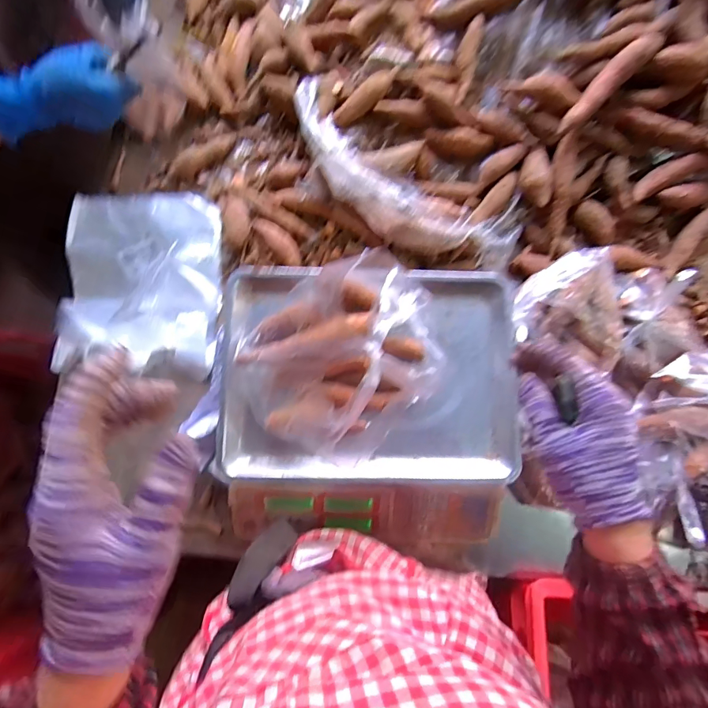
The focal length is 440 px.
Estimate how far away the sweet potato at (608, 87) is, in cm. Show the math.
Opposite edges: (557, 134), (662, 32)
Actual size ≈ 19.6 cm
Size in pixels = √((662 − 557)² + (134 − 32)²) = 146 px
Depth = focal length × actual size ÷ size in pixels = 440 × 19.6 ÷ 146 = 59.1 cm
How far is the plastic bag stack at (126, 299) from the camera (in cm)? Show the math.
Opposite edges: (139, 194), (139, 373)
Actual size ≈ 24.6 cm
Size in pixels = 373 − 194 = 179 px
Depth = focal length × actual size ÷ size in pixels = 440 × 24.6 ÷ 179 = 60.5 cm
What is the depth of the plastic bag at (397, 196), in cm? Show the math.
Opposite edges: (294, 102), (519, 238)
Actual size ≈ 36.0 cm
Size in pixels = √((519 − 294)² + (238 − 102)²) = 263 px
Depth = focal length × actual size ÷ size in pixels = 440 × 36.0 ÷ 263 = 60.2 cm
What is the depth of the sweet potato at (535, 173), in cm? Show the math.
Opposite edges: (538, 146), (538, 208)
Actual size ≈ 8.6 cm
Size in pixels = 208 − 146 = 62 px
Depth = focal length × actual size ÷ size in pixels = 440 × 8.6 ÷ 62 = 61.0 cm
